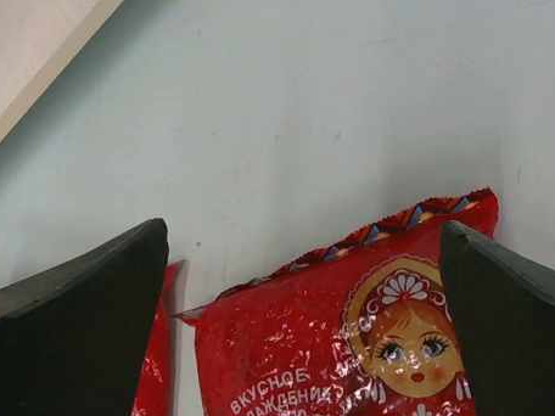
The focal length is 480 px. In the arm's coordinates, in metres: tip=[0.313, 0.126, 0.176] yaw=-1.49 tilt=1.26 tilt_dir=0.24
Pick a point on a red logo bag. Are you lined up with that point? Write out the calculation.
Red logo bag: pixel (330, 361)
Going straight down, the gripper lands at: (402, 273)
Offset right in the picture: about -0.041 m
Offset up in the picture: about -0.044 m
Picture right, in the arm's axes = (cos(yaw), sin(yaw)) = (cos(-1.49), sin(-1.49)) = (0.081, -0.997)
Picture up, in the arm's axes = (-sin(yaw), cos(yaw)) = (0.997, 0.081)
Move = offset right * picture right + offset up * picture up = -0.041 * (0.081, -0.997) + (-0.044) * (0.997, 0.081) = (-0.047, 0.037) m
Target = tip + move = (0.313, 0.126) + (-0.047, 0.037) = (0.266, 0.163) m
Length of the move = sqrt((-0.047)^2 + 0.037^2) = 0.060 m
Lined up (within 0.02 m)? 0.060 >= 0.02, so no
